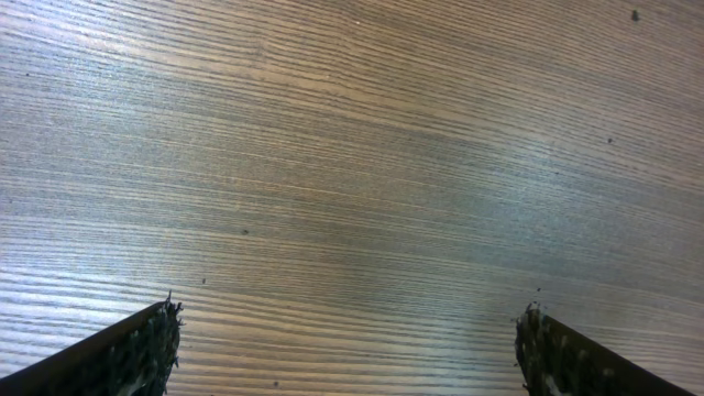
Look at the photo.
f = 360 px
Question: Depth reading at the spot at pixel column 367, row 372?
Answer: By my estimate, the spot at pixel column 367, row 372 is 10.0 inches from the camera.

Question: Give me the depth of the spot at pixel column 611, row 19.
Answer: In this image, the depth of the spot at pixel column 611, row 19 is roughly 8.6 inches.

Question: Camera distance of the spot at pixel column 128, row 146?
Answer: In this image, the depth of the spot at pixel column 128, row 146 is roughly 7.4 inches.

